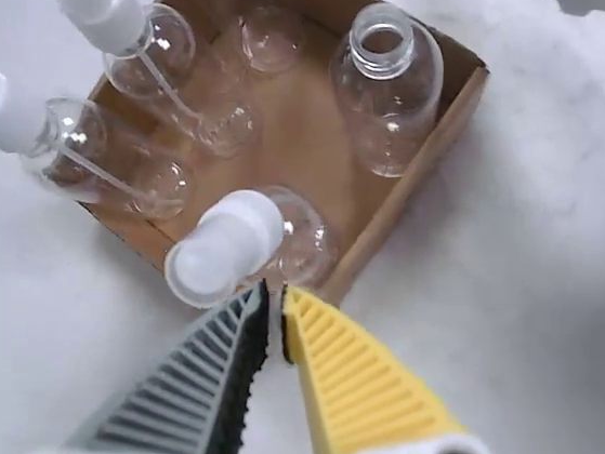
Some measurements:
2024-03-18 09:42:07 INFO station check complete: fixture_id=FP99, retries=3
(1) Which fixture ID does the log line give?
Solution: FP99
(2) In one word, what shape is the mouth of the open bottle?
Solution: Round
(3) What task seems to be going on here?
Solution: Handling clear bottles in a box
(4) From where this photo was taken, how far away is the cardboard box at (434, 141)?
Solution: roughly 7.8 in
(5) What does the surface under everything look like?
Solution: A white, slightly mottled surface
